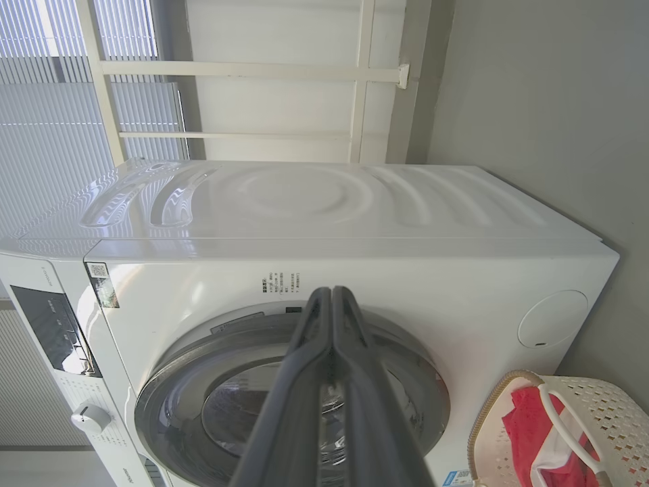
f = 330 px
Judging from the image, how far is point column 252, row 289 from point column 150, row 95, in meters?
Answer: ~0.902 m
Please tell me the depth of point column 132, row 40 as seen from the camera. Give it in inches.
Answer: Depth: 36.3 in.
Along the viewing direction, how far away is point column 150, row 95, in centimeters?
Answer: I'd estimate 98.6 cm.
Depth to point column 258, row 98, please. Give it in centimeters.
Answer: About 101.1 cm from the camera.
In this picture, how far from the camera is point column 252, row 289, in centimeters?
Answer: Roughly 38.8 cm from the viewpoint.
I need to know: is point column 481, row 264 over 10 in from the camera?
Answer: Yes
